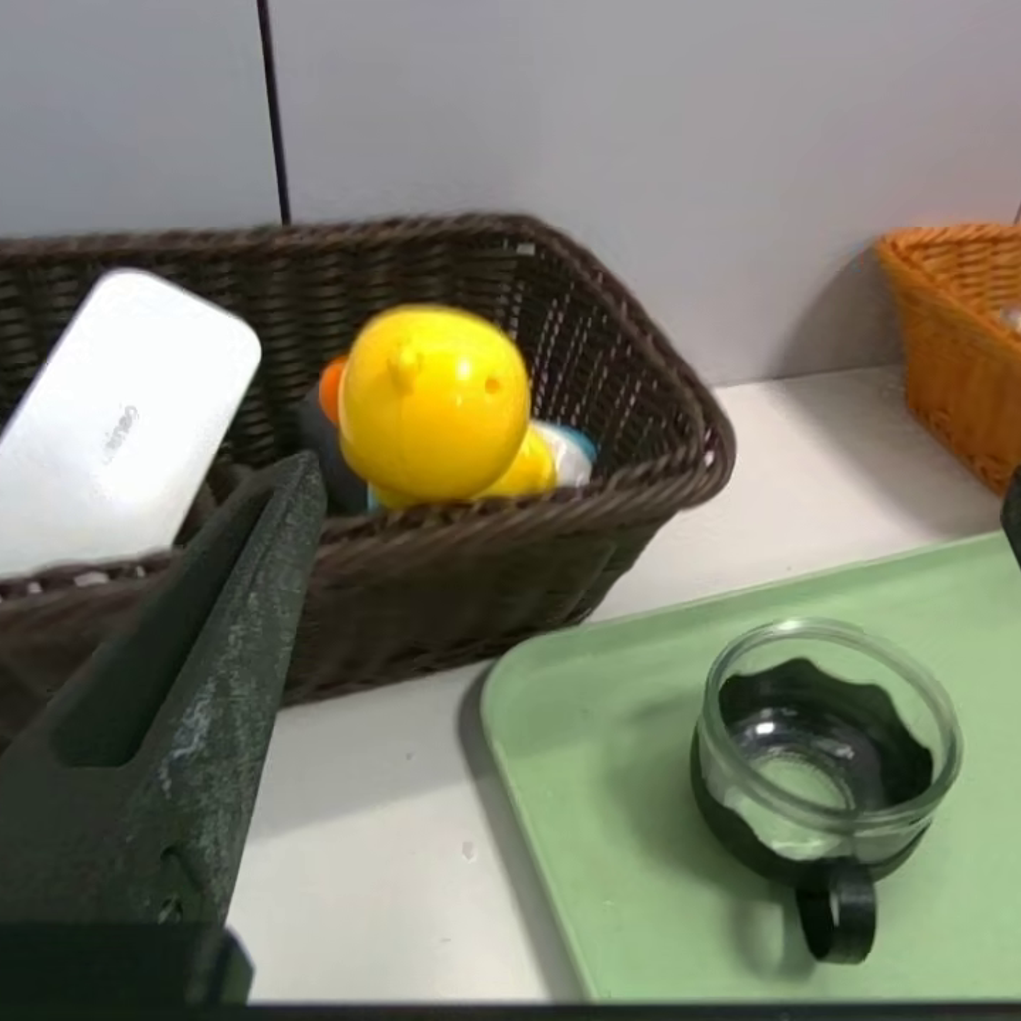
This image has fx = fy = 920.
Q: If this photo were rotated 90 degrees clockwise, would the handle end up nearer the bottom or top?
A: Bottom
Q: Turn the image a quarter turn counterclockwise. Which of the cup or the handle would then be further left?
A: The cup
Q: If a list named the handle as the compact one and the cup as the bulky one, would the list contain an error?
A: No
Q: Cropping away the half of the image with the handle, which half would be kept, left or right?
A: Left
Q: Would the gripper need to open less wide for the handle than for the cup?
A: Yes
